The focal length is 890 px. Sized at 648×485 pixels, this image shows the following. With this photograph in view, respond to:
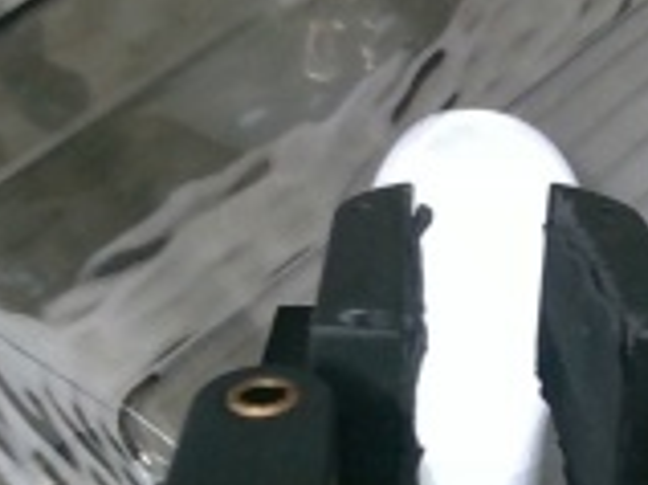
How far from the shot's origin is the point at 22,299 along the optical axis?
149 mm

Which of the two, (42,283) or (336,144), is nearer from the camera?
(42,283)

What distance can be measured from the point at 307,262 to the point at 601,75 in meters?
0.082

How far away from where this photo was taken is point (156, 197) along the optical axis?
0.154 metres

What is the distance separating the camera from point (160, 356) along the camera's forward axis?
19.0cm

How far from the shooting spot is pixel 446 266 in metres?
0.089

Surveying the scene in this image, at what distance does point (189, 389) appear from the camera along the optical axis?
0.189 meters

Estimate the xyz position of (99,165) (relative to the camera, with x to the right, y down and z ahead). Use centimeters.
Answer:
(-3.4, -1.2, 14.0)

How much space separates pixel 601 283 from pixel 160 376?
13.1cm

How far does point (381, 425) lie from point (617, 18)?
0.549 feet

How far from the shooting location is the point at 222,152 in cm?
15.8

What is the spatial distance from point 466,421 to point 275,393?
0.022 metres

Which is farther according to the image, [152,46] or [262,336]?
[262,336]

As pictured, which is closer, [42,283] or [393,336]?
[393,336]

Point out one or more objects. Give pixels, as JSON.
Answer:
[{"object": "white spoon", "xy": [466, 160]}]

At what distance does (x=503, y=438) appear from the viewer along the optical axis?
83mm

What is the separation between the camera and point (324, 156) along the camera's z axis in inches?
7.02

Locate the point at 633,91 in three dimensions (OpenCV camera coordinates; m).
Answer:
(0.073, -0.035, 0.201)
